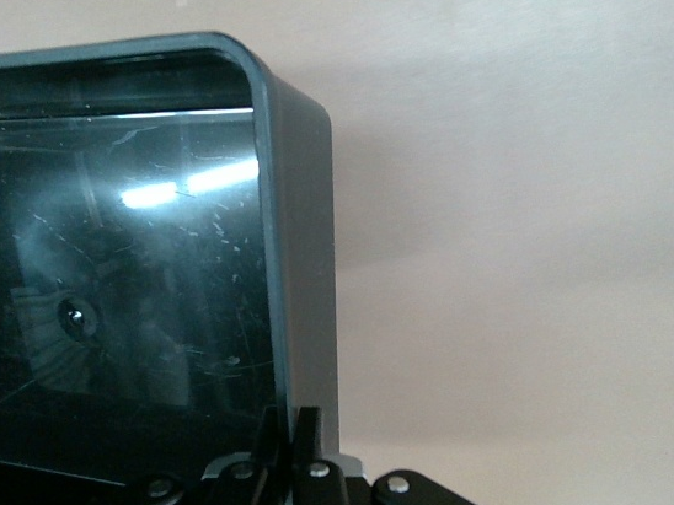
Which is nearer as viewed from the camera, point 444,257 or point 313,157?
point 313,157

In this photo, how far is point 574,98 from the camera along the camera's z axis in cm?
26.6

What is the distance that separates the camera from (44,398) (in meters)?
0.266

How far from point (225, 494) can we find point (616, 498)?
360 millimetres

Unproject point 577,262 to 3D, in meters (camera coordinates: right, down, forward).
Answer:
(0.148, 0.006, 0.296)

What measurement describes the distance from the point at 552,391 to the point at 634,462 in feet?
0.283

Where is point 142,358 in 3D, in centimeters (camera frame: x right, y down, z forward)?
(-10.2, 5.6, 24.6)

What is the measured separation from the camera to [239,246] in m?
0.216

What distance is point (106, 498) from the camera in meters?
0.105

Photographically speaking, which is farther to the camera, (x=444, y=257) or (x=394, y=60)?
(x=444, y=257)

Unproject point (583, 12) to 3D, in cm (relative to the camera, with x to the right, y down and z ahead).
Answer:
(12.9, -12.6, 25.3)

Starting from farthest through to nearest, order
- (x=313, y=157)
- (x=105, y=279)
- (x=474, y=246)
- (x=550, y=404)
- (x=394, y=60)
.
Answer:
(x=550, y=404), (x=474, y=246), (x=394, y=60), (x=105, y=279), (x=313, y=157)

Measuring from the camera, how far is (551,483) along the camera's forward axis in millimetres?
349

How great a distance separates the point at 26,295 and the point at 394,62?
237mm

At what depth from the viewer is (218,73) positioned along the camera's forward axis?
0.132m

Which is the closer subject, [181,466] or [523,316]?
[181,466]

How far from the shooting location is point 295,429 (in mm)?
141

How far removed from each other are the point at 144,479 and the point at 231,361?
0.125m

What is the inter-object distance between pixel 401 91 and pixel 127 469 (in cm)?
25.1

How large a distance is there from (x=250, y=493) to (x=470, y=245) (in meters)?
0.223

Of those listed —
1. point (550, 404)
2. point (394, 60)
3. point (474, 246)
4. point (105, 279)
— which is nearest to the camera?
point (105, 279)

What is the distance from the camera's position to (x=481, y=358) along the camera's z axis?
0.320 metres

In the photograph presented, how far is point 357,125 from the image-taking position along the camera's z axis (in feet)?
0.901
